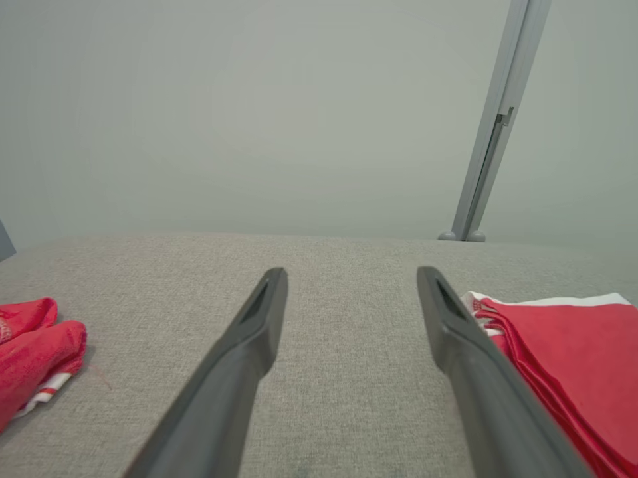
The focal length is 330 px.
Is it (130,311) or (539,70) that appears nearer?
(130,311)

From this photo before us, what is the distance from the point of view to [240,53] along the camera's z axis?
561mm

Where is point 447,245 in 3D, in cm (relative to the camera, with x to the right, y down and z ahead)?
(15.9, 0.7, 38.9)

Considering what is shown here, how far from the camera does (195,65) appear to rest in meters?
0.573

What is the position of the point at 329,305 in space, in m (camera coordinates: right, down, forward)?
(0.009, 0.056, 0.272)

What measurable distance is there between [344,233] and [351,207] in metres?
0.062

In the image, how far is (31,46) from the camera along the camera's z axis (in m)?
0.569

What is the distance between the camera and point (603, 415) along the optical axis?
127 millimetres

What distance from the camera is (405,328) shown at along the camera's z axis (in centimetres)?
24.6

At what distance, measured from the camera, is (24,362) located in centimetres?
18.7

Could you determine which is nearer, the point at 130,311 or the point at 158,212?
the point at 130,311

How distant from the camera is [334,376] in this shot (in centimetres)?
20.8

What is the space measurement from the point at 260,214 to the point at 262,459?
0.567m

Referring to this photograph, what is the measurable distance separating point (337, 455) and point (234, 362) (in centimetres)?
13.0

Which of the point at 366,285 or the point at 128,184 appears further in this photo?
the point at 128,184

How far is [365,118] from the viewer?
598mm

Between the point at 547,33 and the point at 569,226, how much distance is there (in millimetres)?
412

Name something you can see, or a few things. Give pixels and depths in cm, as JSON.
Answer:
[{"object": "grey post", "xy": [500, 125], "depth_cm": 59.7}, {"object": "pale wall", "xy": [201, 100], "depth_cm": 59.9}]
